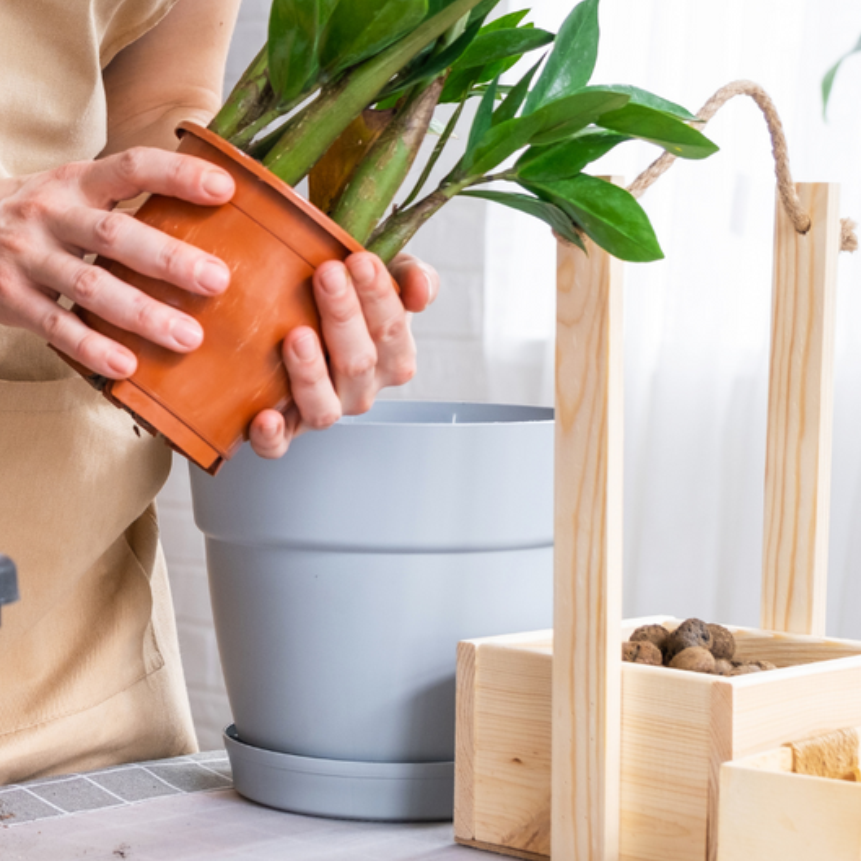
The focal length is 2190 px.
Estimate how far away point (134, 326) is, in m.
1.02
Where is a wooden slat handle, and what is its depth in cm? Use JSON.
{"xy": [585, 562], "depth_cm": 111.6}
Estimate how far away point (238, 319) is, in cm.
103.7
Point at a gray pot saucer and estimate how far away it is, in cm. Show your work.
Location: (342, 785)
Opposite edges: (233, 770), (454, 799)
Apparent size = √((454 - 233)² + (799 - 770)²) = 223 px
Real size ≈ 12.3 cm
Distance = focal length · real size / apparent size = 2190 · 12.3 / 223 = 120.8 cm
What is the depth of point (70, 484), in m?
1.32
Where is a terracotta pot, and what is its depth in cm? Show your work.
Location: (231, 316)
Opposite edges: (183, 453), (267, 173)
Apparent size = √((267 - 183)² + (453 - 173)²) = 292 px
Real size ≈ 13.9 cm
Distance = focal length · real size / apparent size = 2190 · 13.9 / 292 = 104.2 cm
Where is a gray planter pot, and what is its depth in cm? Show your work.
Location: (371, 596)
Opposite edges: (277, 804), (459, 404)
Apparent size = √((459 - 277)² + (804 - 404)²) = 439 px
Real size ≈ 24.0 cm
Distance = focal length · real size / apparent size = 2190 · 24.0 / 439 = 119.7 cm
